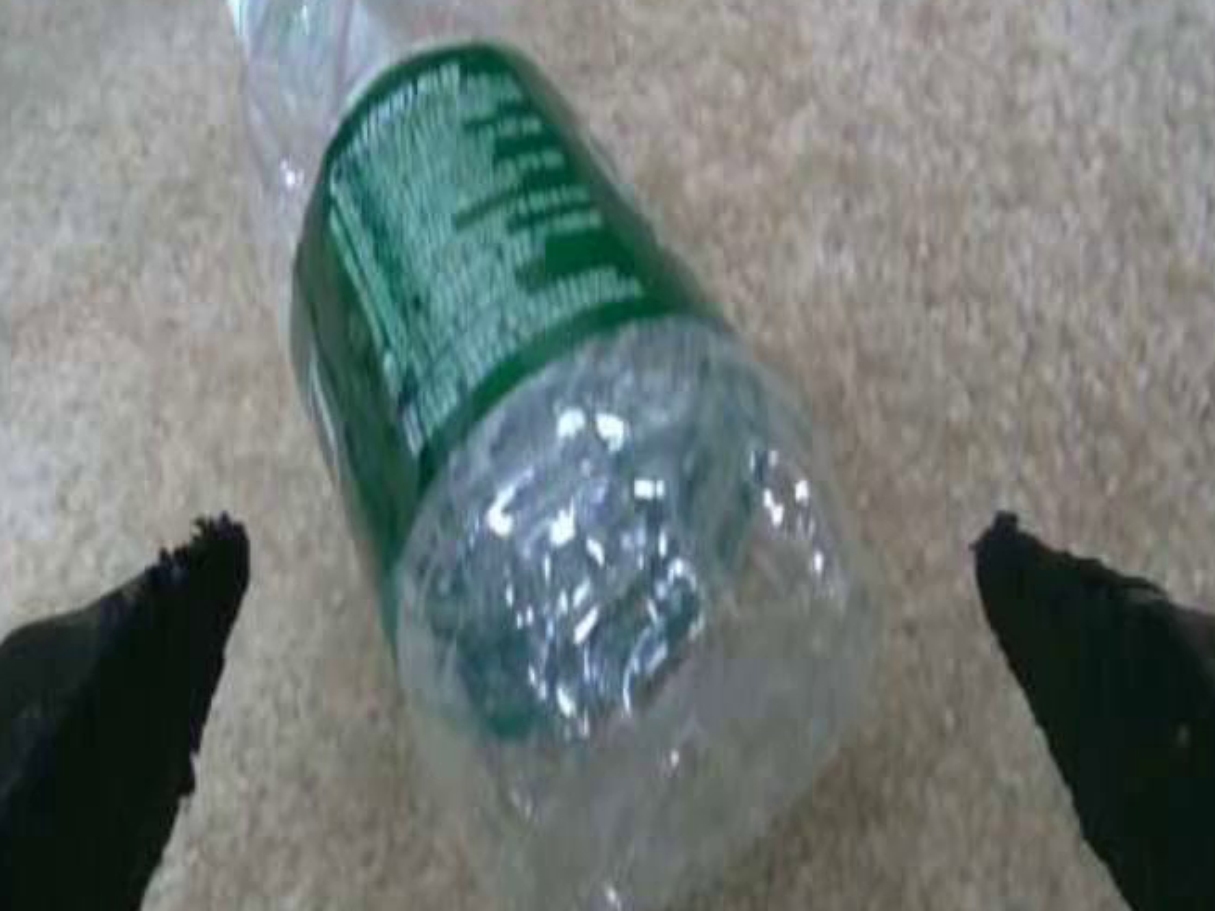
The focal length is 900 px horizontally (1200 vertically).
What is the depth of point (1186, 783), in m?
0.087
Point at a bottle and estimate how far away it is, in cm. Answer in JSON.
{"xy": [598, 514], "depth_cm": 10.3}
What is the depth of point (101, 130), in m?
0.247
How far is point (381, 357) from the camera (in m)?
0.116
